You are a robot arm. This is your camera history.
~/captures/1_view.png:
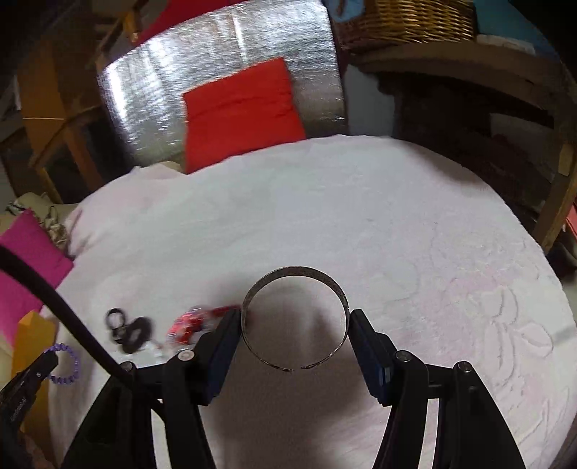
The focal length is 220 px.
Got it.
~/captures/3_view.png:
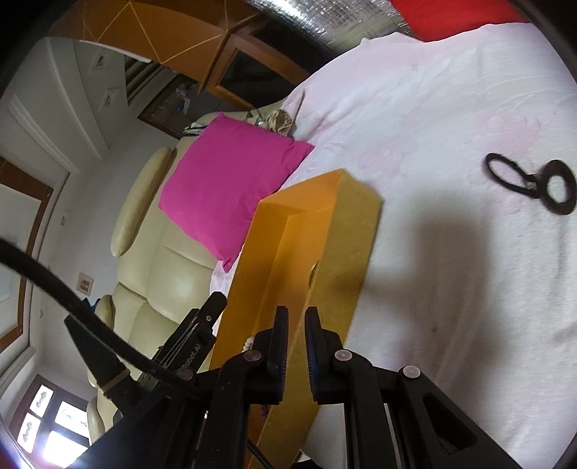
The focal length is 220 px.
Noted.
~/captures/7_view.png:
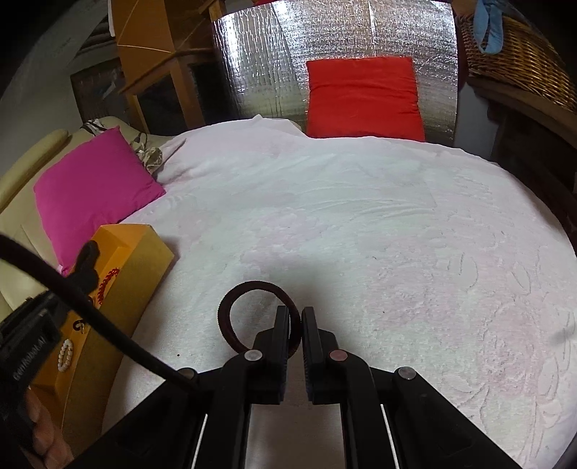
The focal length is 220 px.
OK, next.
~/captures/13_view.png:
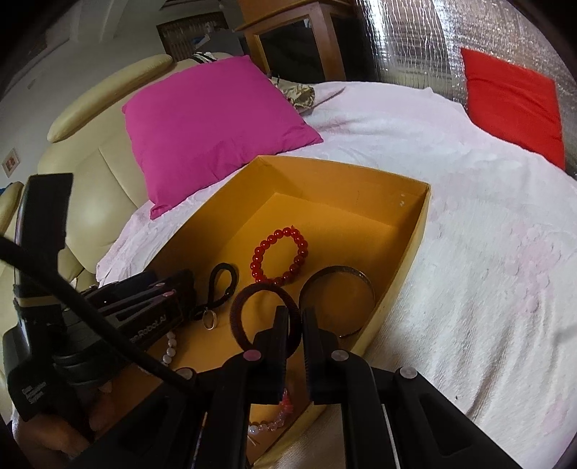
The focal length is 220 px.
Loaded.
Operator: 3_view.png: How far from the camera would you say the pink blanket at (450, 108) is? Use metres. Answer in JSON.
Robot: {"value_m": 0.180}
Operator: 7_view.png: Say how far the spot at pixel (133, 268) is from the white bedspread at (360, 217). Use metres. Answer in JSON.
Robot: {"value_m": 0.296}
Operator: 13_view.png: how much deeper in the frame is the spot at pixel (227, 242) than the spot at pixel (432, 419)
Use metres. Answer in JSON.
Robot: {"value_m": 0.218}
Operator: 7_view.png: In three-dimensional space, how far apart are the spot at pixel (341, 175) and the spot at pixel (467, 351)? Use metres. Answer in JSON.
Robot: {"value_m": 0.332}
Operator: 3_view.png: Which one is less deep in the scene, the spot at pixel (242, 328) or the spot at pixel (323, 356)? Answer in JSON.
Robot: {"value": "spot at pixel (323, 356)"}
